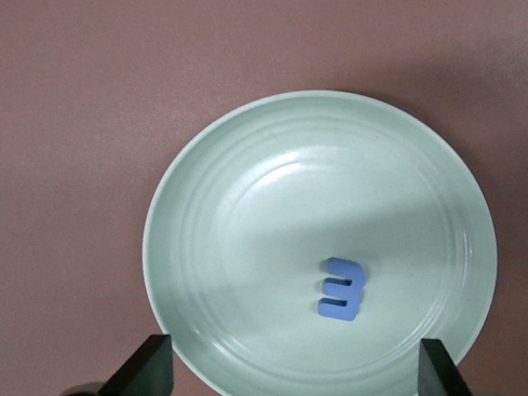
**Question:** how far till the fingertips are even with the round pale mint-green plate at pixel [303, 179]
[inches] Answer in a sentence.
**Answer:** The fingertips would come level with the round pale mint-green plate at pixel [303, 179] after a forward move of 3.6 inches.

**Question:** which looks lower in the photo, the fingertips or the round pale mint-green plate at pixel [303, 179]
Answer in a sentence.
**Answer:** In the photo, the fingertips appear lower than the round pale mint-green plate at pixel [303, 179].

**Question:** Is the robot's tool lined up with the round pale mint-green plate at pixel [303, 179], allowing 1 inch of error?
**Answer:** no

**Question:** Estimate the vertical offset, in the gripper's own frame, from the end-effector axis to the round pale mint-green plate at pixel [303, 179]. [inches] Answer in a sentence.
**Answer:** The up/down offset of the round pale mint-green plate at pixel [303, 179] from the tool axis, in the end effector's frame, is 2.6 inches up.

